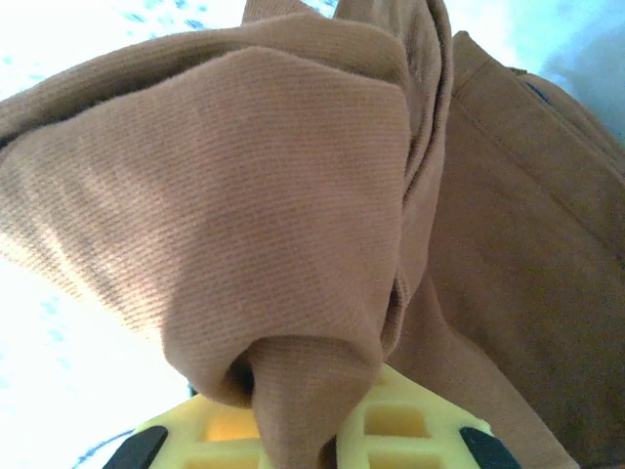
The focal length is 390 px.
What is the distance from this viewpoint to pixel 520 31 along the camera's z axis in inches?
8.20

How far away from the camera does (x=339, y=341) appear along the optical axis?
0.190 feet

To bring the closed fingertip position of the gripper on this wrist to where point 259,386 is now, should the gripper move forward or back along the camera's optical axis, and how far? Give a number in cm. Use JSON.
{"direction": "back", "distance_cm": 3.7}

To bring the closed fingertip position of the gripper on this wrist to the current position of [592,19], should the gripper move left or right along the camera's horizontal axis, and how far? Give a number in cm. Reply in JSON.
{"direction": "right", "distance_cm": 11.8}

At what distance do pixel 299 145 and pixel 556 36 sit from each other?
0.644 ft

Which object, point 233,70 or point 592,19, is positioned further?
point 592,19

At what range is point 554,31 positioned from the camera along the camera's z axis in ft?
0.60

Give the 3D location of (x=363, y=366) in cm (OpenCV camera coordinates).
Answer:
(0.8, 2.0, 6.0)

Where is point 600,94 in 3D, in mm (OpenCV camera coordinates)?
(128, -64, 169)

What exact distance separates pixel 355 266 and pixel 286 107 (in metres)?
0.03

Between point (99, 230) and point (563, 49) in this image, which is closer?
point (99, 230)

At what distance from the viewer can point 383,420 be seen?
71mm

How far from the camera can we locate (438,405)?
0.07 m

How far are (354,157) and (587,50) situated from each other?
6.90 inches

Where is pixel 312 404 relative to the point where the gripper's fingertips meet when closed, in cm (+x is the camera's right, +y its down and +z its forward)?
(-0.1, -1.1, -3.8)

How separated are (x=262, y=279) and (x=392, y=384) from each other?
4.0 centimetres

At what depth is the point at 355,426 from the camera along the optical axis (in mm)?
65

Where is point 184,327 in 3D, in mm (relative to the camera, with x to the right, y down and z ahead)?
(-18, 12, 53)

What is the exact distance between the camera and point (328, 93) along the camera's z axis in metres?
0.05

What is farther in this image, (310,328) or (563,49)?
(563,49)

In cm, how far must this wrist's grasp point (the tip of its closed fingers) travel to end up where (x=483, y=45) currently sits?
25.0

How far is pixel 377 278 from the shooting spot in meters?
0.06

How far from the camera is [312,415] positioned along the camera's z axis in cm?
5.6
